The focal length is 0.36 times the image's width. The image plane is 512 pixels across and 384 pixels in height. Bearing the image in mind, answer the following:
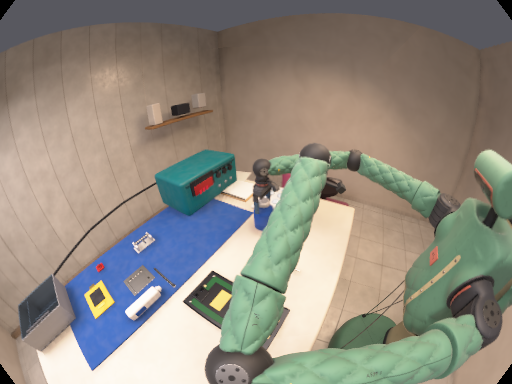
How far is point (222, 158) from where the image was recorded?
1.253 m

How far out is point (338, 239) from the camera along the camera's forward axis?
888 mm

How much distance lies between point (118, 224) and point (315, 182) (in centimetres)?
222.2

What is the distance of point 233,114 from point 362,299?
2897mm

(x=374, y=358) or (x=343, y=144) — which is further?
(x=343, y=144)

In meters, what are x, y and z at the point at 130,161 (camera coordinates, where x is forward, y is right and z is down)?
(1.721, -1.396, -0.339)

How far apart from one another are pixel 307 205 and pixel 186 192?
2.719ft

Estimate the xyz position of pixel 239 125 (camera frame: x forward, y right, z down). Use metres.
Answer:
(2.781, -0.259, -1.044)

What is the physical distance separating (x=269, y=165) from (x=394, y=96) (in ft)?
6.185

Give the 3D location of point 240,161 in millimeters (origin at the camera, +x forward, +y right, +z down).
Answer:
(3127, -264, -520)

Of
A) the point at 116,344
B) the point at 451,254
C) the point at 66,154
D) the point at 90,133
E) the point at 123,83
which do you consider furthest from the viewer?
the point at 123,83

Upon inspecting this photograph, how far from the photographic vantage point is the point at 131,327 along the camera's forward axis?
47.7 centimetres

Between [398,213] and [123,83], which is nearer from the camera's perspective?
[123,83]

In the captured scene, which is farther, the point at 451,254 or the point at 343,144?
the point at 343,144

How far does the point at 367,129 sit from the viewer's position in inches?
72.66

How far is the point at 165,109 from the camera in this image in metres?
1.921

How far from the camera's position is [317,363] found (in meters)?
0.182

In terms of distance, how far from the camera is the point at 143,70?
1475 mm

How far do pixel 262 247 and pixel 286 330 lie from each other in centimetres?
45.6

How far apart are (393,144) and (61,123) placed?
11.413ft

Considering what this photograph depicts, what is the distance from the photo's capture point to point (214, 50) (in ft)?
7.211

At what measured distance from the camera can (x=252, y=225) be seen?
1.022 metres

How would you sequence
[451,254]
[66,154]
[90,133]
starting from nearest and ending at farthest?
[451,254]
[66,154]
[90,133]
